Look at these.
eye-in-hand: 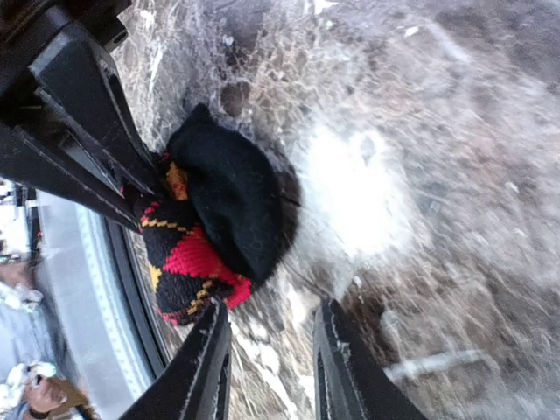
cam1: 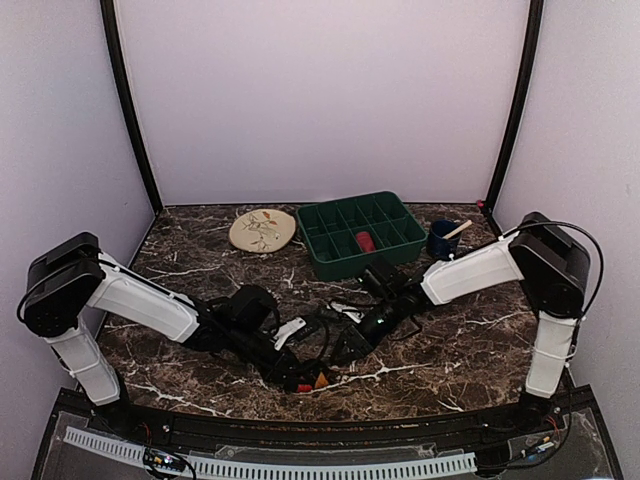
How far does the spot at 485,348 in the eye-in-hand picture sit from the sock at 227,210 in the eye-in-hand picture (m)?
0.096 metres.
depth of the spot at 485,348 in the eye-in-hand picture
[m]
0.064 metres.
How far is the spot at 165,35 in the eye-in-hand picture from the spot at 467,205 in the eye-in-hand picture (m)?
0.174 metres.
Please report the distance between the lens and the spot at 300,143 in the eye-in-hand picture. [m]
0.099 metres.
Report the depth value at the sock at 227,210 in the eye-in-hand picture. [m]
0.108 metres.
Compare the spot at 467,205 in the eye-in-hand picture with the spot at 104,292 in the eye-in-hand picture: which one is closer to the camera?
The spot at 467,205 in the eye-in-hand picture.
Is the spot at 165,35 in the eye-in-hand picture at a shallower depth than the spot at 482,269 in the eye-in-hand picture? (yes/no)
No.
